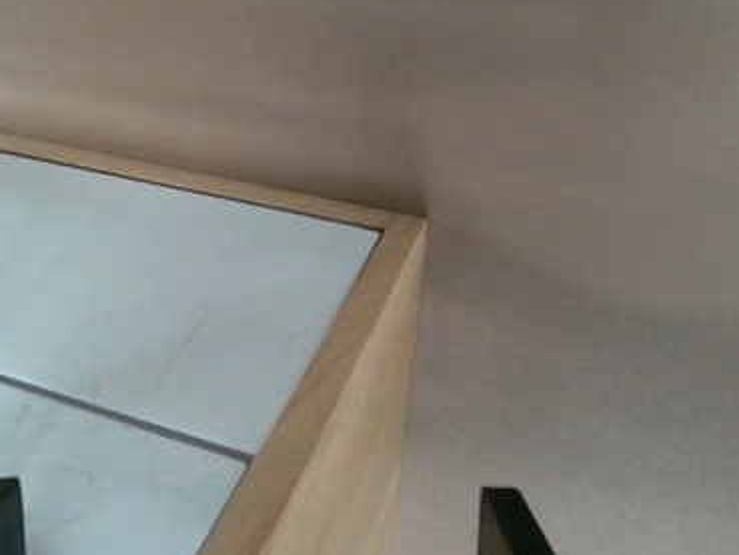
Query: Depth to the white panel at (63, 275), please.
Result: 8.6 inches
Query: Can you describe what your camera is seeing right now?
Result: I can see the corner of something with a light wooden edge and pale, flat panels set inside it, separated by a dark gap. Around it is a plain brownish-grey surface. Two dark tips, probably my gripper's fingers, show at the bottom of the view.
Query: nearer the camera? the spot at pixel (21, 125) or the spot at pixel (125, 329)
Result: The spot at pixel (125, 329)
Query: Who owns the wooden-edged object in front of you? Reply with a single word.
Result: Unknown
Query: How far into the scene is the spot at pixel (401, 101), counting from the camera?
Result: 9.2 inches
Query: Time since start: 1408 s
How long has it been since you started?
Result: 1408 seconds
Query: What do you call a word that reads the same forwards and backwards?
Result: It's called a palindrome.
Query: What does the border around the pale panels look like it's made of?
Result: Light-coloured wood
